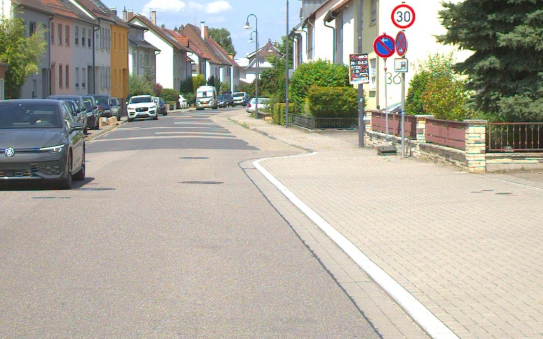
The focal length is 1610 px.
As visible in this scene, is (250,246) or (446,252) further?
(250,246)

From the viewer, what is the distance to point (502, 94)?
106 feet

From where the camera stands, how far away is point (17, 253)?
15667 millimetres

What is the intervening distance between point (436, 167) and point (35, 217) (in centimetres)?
1407

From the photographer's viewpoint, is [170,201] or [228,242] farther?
[170,201]

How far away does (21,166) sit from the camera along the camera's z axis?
1015 inches

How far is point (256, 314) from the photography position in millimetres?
11462

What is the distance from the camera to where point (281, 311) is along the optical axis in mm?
11625

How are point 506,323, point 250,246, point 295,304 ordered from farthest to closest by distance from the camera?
point 250,246, point 295,304, point 506,323

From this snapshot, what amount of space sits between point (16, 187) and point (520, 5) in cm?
1118

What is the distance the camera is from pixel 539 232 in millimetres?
17181

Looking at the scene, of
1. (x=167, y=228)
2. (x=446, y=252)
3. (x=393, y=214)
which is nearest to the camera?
(x=446, y=252)

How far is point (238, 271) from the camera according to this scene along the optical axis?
14275 mm

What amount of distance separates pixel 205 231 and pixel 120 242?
1.73 metres

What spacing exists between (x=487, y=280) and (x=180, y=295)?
8.38 feet

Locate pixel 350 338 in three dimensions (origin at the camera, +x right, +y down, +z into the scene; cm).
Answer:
(51, 108, 1039)

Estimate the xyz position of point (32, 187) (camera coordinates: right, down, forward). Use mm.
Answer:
(-3931, 286, 26491)

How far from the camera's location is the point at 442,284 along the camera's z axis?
13027 mm

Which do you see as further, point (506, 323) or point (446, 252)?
point (446, 252)

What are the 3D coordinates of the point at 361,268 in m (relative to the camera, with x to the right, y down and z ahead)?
(0.81, 0.89, 14.65)

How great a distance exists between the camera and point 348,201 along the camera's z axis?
23394 mm

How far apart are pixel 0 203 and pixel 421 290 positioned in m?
11.4

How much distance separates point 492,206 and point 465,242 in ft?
16.1
